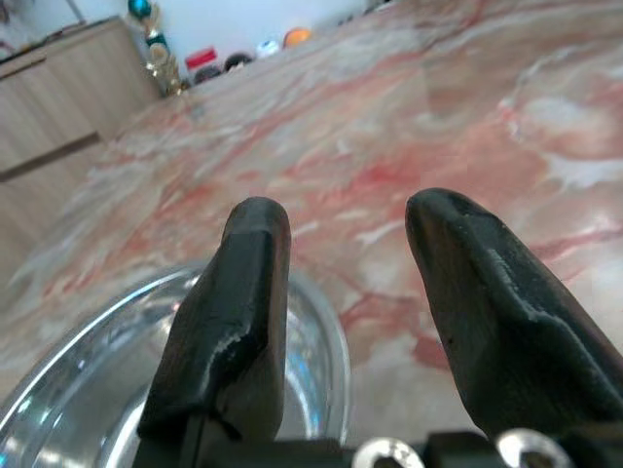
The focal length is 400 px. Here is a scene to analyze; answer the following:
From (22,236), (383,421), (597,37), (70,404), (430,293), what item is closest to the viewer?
(430,293)

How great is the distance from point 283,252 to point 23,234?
3.649ft

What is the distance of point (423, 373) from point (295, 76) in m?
0.566

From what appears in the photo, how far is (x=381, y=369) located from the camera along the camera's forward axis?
0.520 feet

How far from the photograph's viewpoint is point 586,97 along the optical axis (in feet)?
0.883

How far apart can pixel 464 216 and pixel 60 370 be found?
181 mm

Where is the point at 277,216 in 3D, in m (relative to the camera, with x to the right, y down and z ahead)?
(-0.007, -0.003, 0.090)

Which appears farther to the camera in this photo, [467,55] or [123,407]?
[467,55]

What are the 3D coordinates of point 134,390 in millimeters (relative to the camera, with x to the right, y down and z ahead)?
(-81, 73, 179)

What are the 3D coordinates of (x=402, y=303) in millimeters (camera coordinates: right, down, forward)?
(43, 34, 183)

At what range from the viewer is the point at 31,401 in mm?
163

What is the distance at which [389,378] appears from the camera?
15.3 centimetres

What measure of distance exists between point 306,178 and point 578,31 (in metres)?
0.304

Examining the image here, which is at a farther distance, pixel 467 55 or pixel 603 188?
pixel 467 55

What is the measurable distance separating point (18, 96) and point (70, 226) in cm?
54.5

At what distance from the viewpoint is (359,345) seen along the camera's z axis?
17.2 cm

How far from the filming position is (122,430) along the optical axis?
171 mm

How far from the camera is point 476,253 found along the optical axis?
6.7 cm

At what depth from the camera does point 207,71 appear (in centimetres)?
122.8

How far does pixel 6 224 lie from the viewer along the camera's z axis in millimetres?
928

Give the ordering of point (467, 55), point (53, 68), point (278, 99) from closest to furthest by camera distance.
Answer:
point (467, 55) → point (278, 99) → point (53, 68)

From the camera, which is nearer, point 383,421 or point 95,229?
point 383,421

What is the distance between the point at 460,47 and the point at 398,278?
376 millimetres
